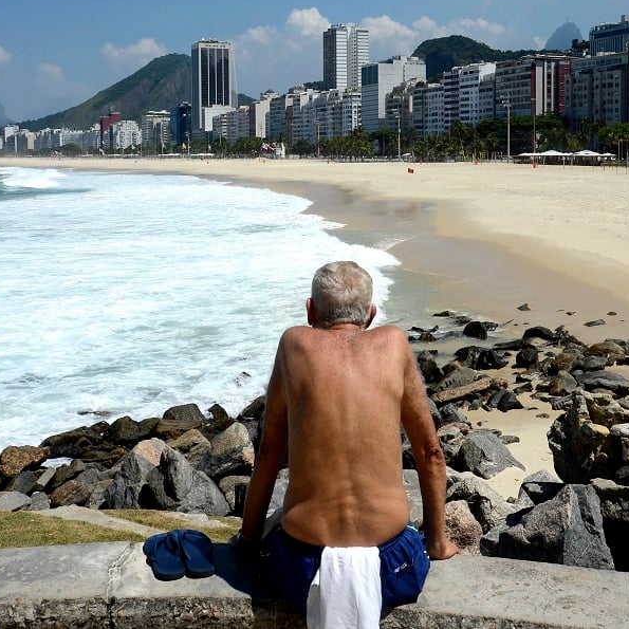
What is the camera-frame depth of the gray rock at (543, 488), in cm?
498.4
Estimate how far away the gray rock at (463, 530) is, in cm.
415.2
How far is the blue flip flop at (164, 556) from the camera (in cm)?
292.6
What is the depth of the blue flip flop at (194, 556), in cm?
293.8
